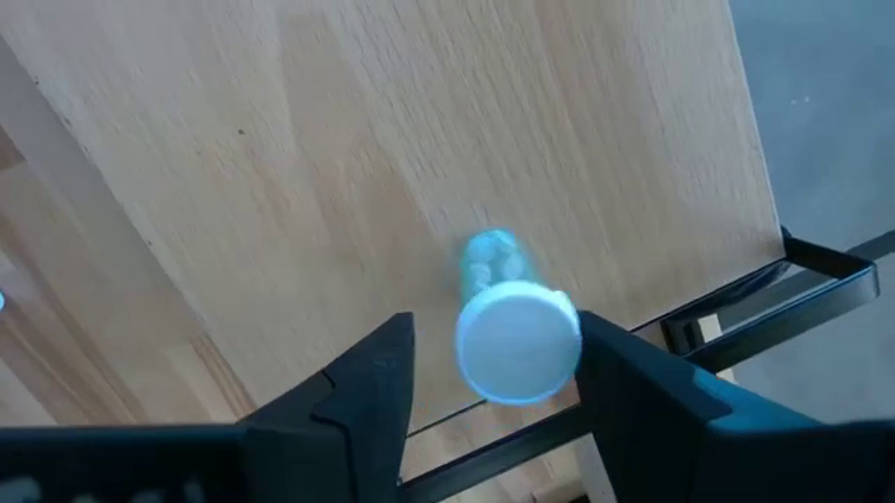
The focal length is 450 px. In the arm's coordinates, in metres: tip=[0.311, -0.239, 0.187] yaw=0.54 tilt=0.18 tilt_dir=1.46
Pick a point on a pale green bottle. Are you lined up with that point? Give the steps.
Pale green bottle: pixel (511, 324)
Spot straight below the gripper: (500, 328)
Error right in the image ~ -0.002 m
Error up in the image ~ 0.008 m
Image right, in the arm's axes = (cos(yaw), sin(yaw)) = (cos(0.54), sin(0.54)) = (0.858, 0.514)
Image up, in the arm's axes = (-sin(yaw), cos(yaw)) = (-0.514, 0.858)
Move = error right * image right + error up * image up = -0.002 * (0.858, 0.514) + 0.008 * (-0.514, 0.858) = (-0.006, 0.006) m
Target = tip + move = (0.311, -0.239) + (-0.006, 0.006) = (0.305, -0.233) m
Distance to move = sqrt((-0.006)**2 + 0.006**2) = 0.008 m
Lined up (within 0.02 m)? 0.008 < 0.02, so yes
